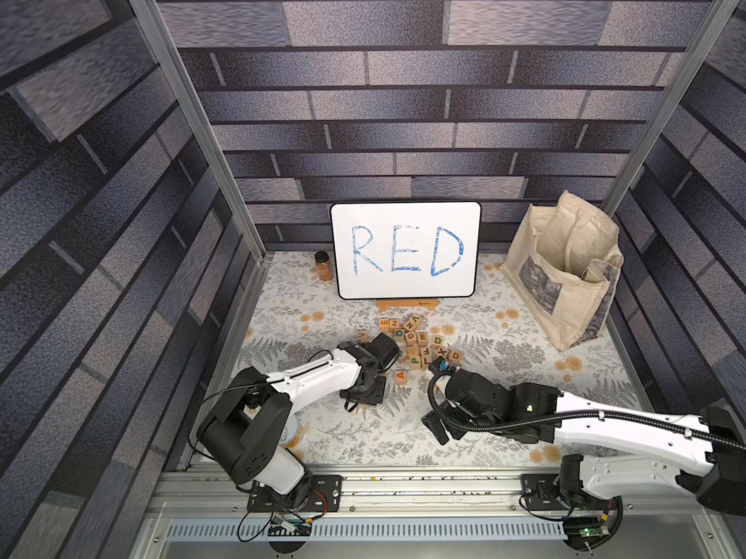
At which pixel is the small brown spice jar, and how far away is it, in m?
(323, 266), 1.103 m
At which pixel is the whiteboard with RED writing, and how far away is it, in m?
(383, 250), 0.979 m
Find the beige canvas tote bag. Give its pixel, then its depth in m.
(563, 259), 1.055 m
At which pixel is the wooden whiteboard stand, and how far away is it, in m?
(383, 303), 1.043 m
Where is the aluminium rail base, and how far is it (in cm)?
(664, 514), 76.4 cm
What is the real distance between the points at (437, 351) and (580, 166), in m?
0.701
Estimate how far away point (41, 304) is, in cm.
51.1
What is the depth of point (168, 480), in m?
0.795
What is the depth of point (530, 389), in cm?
53.5
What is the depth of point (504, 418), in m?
0.542
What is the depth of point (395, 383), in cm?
91.8
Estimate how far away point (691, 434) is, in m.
0.432
